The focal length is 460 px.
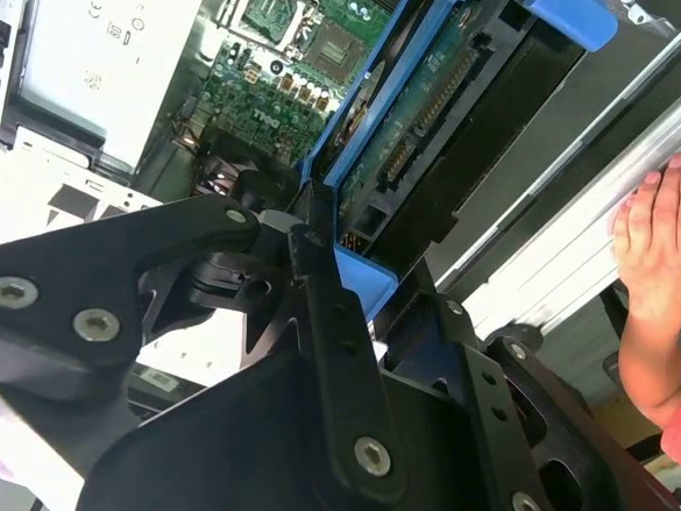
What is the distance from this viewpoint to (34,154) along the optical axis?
28.5 cm

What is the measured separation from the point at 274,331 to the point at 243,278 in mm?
16

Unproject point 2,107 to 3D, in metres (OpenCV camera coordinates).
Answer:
(-0.203, -0.089, 0.269)

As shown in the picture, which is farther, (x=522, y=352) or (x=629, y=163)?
(x=629, y=163)

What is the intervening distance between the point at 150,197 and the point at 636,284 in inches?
21.62

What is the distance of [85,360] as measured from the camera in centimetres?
6.1

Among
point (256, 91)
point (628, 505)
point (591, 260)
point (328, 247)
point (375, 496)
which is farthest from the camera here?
point (591, 260)

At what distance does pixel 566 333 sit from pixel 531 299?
135.7cm

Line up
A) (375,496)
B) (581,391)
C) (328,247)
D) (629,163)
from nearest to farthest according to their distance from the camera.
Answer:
(375,496) → (328,247) → (629,163) → (581,391)

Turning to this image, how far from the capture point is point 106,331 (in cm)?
6.6

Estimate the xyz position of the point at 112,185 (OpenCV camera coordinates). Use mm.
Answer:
(-151, -46, 300)

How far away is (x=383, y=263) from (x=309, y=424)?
7.2 cm

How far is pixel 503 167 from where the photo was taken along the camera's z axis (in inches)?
14.57

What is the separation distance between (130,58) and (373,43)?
20.8cm

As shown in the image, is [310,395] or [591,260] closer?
[310,395]

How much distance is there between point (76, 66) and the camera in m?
0.265

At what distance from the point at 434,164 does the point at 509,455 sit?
76mm

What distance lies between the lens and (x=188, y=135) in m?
0.402

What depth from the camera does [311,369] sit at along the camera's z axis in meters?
0.075

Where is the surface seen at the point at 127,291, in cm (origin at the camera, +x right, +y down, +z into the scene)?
(-3.4, 0.6, 7.4)

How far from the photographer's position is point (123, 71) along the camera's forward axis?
0.881 ft

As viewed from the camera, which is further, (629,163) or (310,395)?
(629,163)

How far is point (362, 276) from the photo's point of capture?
0.412 ft
